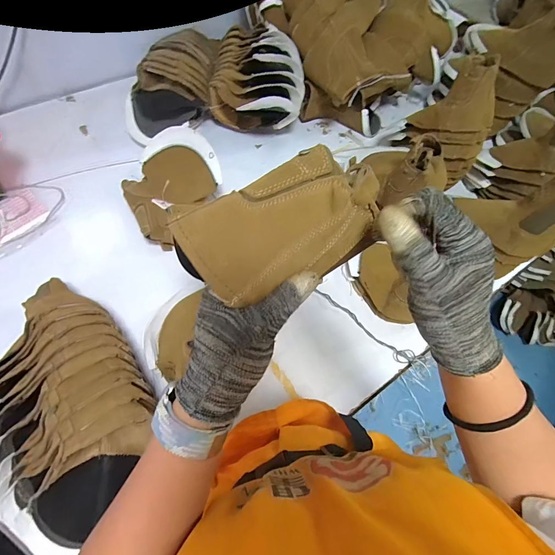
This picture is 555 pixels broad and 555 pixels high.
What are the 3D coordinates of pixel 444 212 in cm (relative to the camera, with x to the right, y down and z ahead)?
(11.7, -4.5, 23.2)

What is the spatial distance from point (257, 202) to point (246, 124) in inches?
34.93

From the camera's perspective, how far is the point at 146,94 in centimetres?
93.2

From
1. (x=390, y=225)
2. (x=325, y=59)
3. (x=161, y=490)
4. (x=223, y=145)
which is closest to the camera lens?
(x=390, y=225)

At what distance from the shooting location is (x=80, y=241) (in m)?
0.826

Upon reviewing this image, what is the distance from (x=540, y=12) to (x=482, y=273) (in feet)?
4.220

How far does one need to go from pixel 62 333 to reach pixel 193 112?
0.708 meters

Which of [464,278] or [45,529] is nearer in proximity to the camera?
[464,278]

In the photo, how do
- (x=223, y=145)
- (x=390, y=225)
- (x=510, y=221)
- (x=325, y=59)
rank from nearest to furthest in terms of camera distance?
(x=390, y=225) → (x=510, y=221) → (x=325, y=59) → (x=223, y=145)

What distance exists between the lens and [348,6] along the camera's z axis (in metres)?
0.921

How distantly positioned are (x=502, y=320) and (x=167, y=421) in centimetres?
181.8

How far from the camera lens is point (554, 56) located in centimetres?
87.5

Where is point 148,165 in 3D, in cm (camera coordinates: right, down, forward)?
(-30.7, -26.6, 78.0)

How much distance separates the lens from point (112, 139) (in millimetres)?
978

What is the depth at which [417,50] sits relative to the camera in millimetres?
987

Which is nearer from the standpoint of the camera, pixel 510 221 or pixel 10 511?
pixel 10 511

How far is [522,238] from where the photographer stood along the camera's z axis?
0.717m

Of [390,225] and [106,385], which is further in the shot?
[106,385]

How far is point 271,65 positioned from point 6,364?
91.8cm

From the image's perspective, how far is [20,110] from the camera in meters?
1.046

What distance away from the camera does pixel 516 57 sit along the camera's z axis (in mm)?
901

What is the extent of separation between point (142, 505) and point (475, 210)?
2.968 feet

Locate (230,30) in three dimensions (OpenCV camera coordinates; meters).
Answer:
(-0.147, -0.773, 1.031)
